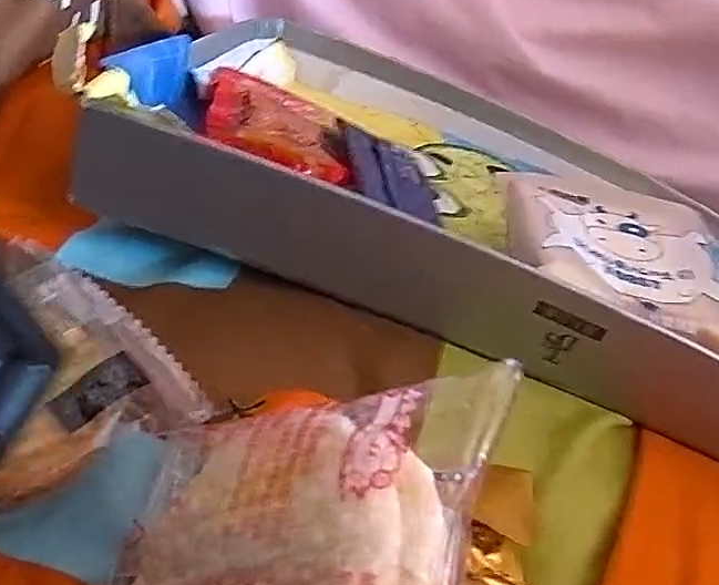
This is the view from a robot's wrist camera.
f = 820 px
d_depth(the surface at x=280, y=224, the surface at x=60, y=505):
8.0 cm.
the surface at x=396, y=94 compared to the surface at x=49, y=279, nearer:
The surface at x=49, y=279.
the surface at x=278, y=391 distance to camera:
22.2 cm.
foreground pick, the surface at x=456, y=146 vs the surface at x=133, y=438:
The surface at x=133, y=438.
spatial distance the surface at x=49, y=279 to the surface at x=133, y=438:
4.2 cm.
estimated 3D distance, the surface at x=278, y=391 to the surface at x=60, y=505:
7.1 cm.
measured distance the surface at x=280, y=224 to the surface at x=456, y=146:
24.0 cm.
